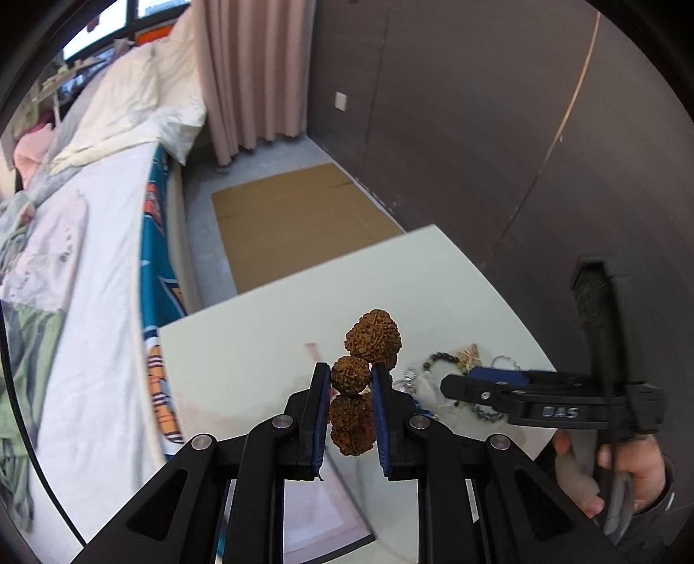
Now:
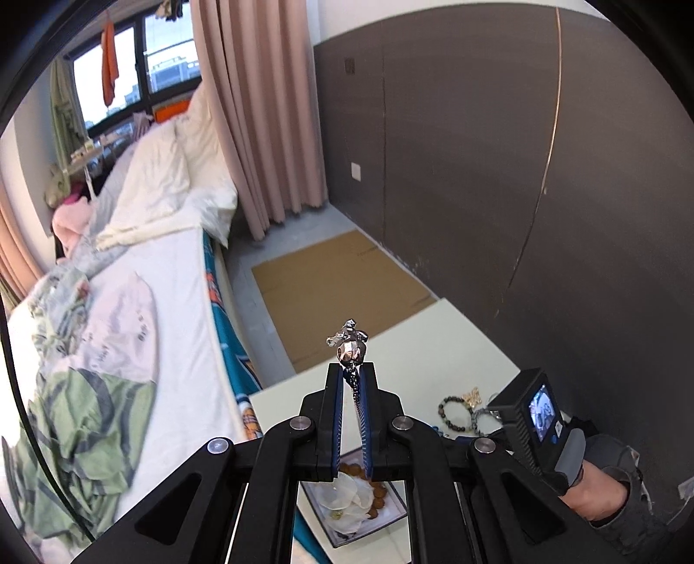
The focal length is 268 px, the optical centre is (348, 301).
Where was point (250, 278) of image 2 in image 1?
[208, 204]
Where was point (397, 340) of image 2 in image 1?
[369, 266]
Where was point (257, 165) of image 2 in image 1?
[234, 86]
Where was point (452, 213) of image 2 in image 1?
[445, 148]
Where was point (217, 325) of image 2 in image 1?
[144, 239]
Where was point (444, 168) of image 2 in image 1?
[443, 99]
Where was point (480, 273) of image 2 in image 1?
[469, 219]
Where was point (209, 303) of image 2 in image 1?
[141, 215]
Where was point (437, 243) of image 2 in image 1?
[421, 180]
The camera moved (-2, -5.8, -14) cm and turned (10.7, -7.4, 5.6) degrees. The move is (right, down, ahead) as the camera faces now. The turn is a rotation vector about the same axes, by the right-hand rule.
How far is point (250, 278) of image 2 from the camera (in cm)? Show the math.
Same point in image 1: (208, 204)
Lens distortion: too large to triangulate
Depth by eye ≈ 135.4 cm
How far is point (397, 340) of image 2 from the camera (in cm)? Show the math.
Same point in image 1: (369, 266)
Lens distortion: small
Without the rotation = (369, 266) rotated by (-10.7, 7.4, -5.6) degrees = (403, 312)
Disparity in y = 312 - 340 = -28 px
Pixels from centre = 312 - 301 = 11 px
Depth = (focal length · move down - pixels from centre · move ahead) / disparity = (268 · (-5.8) - 11 · (-14)) / (-28) = (-1554.4 - (-154)) / (-28) = -1400.4 / (-28) = 50.0 cm
